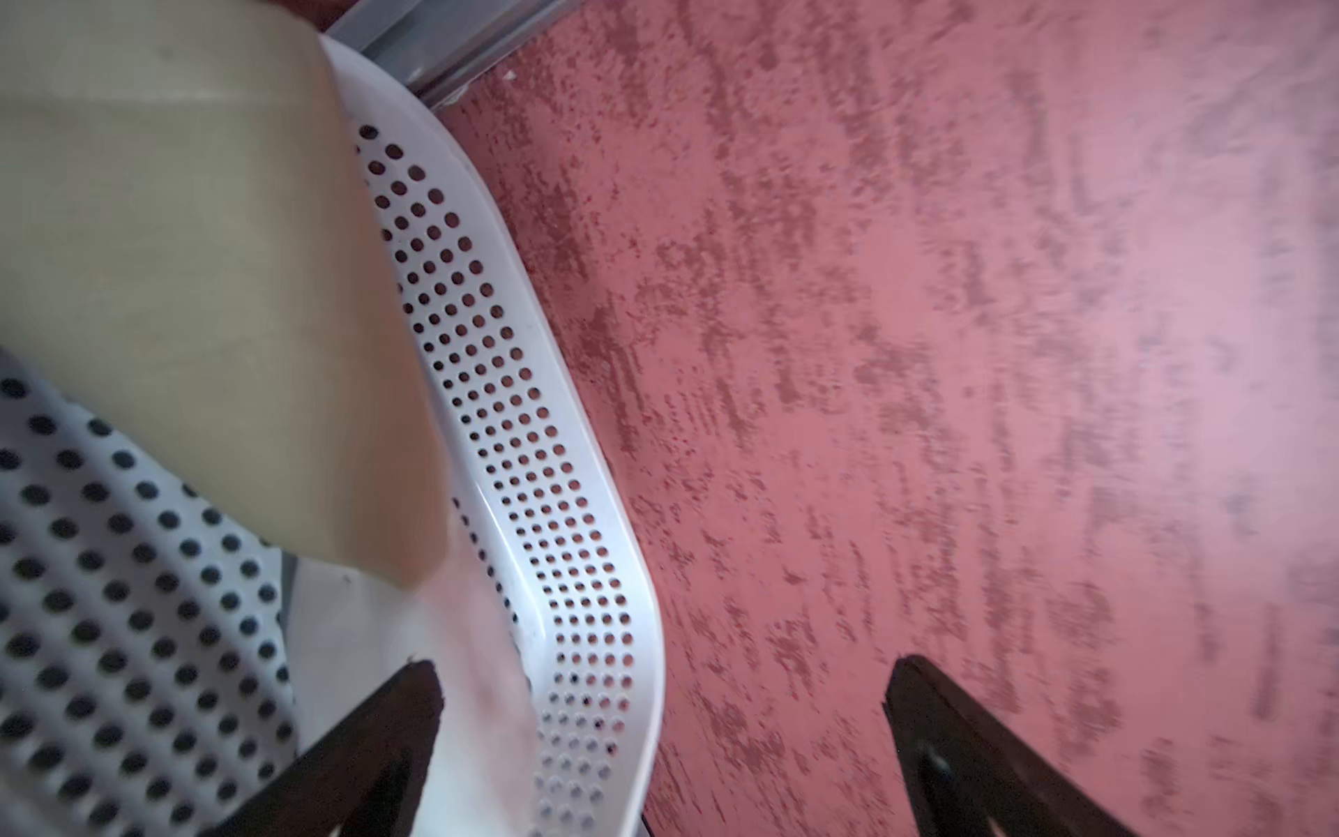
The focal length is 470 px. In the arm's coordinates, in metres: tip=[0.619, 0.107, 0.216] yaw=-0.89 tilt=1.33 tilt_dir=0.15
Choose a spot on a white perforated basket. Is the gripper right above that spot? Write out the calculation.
White perforated basket: at (541, 507)
Spot straight below the gripper: (182, 691)
Error right in the image ≈ 0.128 m
Error up in the image ≈ 0.097 m
Image right, in the arm's axes = (cos(yaw), sin(yaw)) = (cos(-0.89), sin(-0.89)) = (0.629, -0.777)
Image up, in the arm's axes = (-sin(yaw), cos(yaw)) = (0.777, 0.629)
Move = error right · image right + error up · image up = 0.128 · (0.629, -0.777) + 0.097 · (0.777, 0.629) = (0.156, -0.038) m
Target = tip + move = (0.619, 0.107) + (0.156, -0.038) = (0.775, 0.069) m
Distance to move = √(0.156² + (-0.038)²) = 0.161 m
Lined up (within 0.02 m)? 0.161 ≥ 0.02, so no
